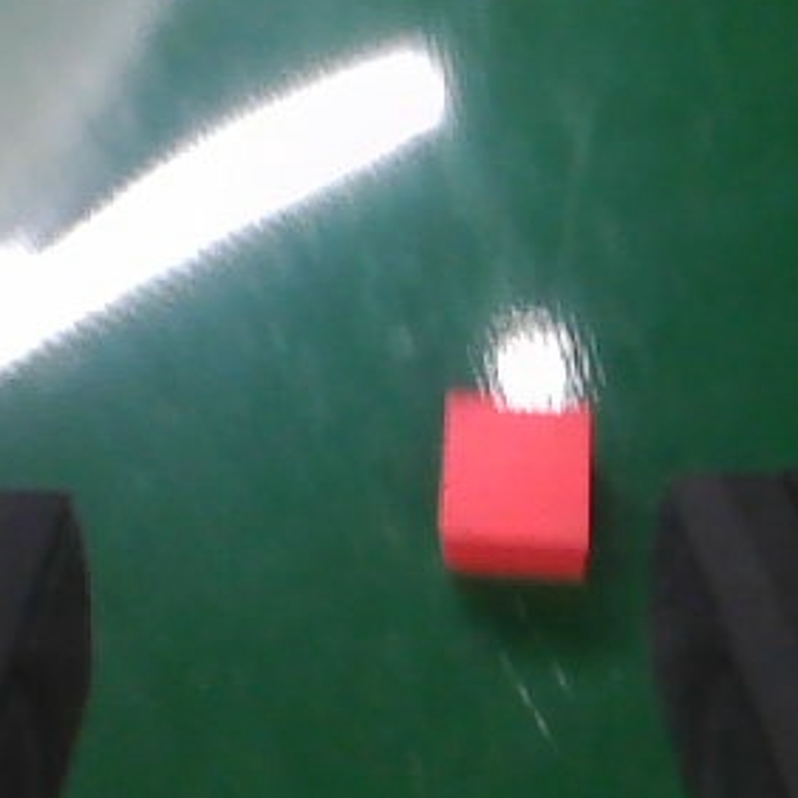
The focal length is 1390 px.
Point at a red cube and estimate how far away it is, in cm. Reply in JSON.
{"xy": [516, 462], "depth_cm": 33.8}
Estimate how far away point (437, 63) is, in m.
0.439
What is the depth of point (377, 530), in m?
0.366
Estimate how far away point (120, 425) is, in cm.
38.8
